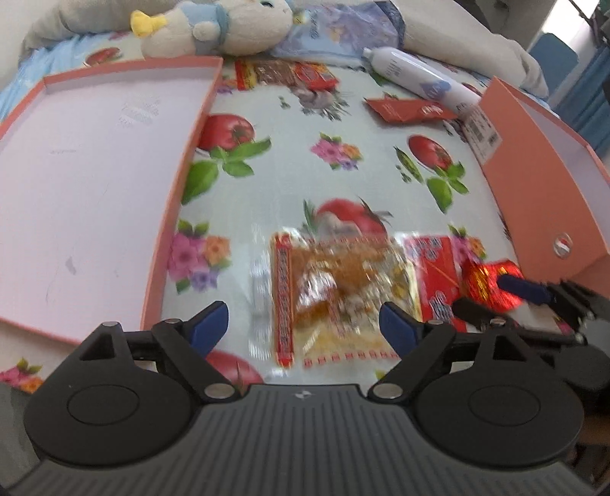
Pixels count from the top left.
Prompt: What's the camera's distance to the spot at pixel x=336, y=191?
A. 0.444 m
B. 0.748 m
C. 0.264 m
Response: C. 0.264 m

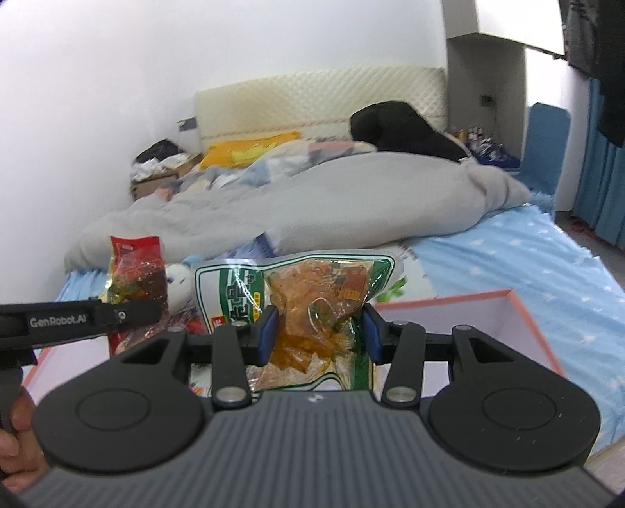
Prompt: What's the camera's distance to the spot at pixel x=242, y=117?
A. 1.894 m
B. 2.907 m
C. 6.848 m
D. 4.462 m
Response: A. 1.894 m

